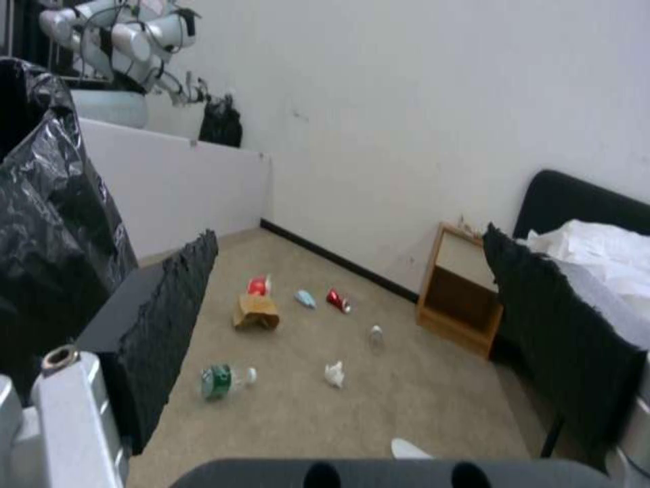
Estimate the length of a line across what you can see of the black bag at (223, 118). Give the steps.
Real size ~ 26.3 cm
Edges: (204, 115), (239, 122)
Apparent size = sqrt((239 - 204)**2 + (122 - 115)**2) = 36 px
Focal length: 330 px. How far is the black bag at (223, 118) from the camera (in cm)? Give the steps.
Distance from the camera = focal length * real size / apparent size = 330 * 26.3 / 36 = 241.1 cm
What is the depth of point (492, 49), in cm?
189.1
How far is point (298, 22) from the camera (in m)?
2.221
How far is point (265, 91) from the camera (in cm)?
233.0
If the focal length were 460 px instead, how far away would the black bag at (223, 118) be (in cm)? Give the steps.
Distance from the camera = focal length * real size / apparent size = 460 * 26.3 / 36 = 336.1 cm
